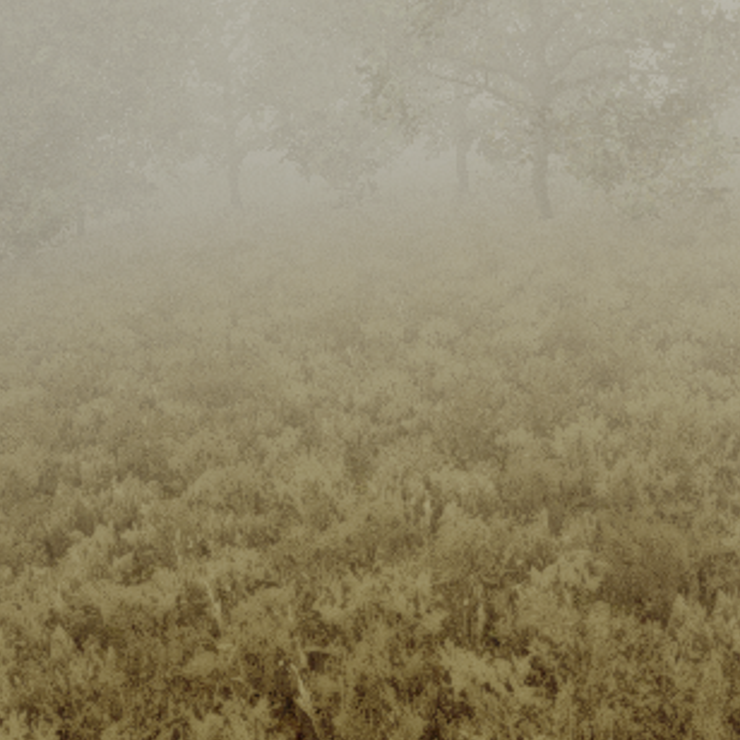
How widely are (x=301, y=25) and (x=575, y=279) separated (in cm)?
1405

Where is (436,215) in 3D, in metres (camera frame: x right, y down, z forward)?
(1.91, -4.51, 21.51)

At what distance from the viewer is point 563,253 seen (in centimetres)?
1426

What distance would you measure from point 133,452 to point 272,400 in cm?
149

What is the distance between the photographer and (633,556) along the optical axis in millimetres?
4576

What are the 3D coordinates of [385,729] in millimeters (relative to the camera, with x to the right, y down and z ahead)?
(89, 1663, 4086)

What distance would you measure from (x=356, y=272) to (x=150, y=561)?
8.94 m

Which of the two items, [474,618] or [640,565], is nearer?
[640,565]

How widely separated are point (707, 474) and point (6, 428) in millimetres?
6635

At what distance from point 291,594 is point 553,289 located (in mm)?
8016

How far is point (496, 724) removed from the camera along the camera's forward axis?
4110 mm

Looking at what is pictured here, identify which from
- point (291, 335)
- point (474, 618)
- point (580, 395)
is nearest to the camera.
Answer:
point (474, 618)

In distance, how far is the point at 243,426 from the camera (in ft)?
25.4

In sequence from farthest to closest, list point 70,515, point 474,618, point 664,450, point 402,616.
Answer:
point 70,515
point 664,450
point 474,618
point 402,616

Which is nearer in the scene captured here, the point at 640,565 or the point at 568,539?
the point at 640,565

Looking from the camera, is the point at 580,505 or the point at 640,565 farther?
the point at 580,505

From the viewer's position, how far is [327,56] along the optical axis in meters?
23.6

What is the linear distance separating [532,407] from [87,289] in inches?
438

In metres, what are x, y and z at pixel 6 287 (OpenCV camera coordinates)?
(-8.49, -2.07, 18.37)

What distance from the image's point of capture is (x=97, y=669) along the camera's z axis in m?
5.10

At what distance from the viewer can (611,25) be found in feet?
60.8

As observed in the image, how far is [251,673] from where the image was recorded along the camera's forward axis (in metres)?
4.91

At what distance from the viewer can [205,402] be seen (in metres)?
8.95
